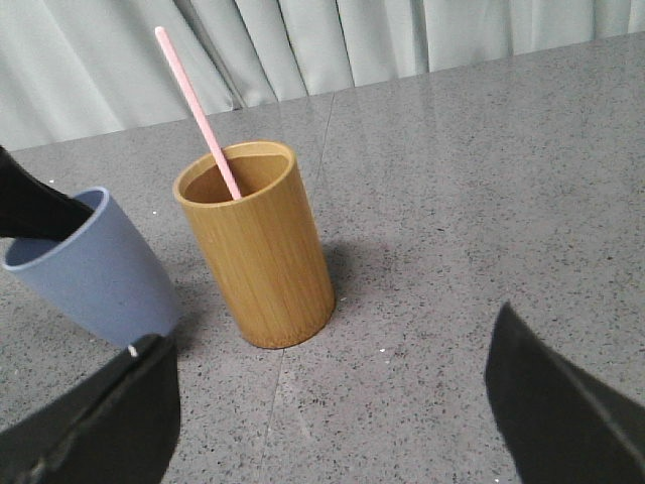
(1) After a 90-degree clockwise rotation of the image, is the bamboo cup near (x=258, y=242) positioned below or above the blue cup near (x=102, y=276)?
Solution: below
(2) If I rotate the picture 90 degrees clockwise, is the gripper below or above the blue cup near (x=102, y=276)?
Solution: below
